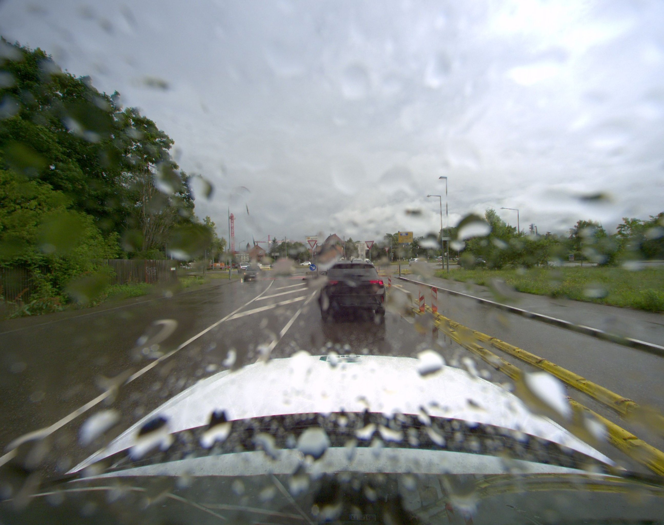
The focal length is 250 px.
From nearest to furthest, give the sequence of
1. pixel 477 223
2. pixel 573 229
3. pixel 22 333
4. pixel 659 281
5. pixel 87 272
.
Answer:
pixel 22 333 → pixel 87 272 → pixel 659 281 → pixel 477 223 → pixel 573 229

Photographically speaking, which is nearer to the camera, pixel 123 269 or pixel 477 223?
pixel 123 269

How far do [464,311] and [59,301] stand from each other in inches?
560

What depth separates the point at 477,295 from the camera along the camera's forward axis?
9.65m

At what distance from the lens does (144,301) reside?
1135cm

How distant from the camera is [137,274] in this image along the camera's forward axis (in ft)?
47.8

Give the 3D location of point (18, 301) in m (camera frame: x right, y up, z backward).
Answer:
(-11.17, -1.39, -8.71)

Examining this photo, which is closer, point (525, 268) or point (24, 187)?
point (24, 187)

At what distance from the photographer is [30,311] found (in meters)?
8.37

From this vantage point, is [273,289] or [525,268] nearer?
[273,289]

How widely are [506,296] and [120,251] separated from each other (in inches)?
827

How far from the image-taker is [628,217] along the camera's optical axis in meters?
47.0

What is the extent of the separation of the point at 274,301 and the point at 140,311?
9051 millimetres

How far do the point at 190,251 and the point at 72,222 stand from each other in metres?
24.4

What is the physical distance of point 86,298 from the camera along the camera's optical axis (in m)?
10.2

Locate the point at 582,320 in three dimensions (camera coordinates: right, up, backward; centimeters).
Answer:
(545, -130, -551)

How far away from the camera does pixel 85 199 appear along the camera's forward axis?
47.1ft

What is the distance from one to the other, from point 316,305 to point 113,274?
1071 centimetres

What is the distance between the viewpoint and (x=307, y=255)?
21.3m

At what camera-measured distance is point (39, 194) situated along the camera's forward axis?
11.4m

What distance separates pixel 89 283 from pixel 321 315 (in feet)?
32.8

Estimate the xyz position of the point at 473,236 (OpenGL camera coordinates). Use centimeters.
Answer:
(1381, 239, -2502)

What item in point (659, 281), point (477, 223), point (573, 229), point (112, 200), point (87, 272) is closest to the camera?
point (87, 272)
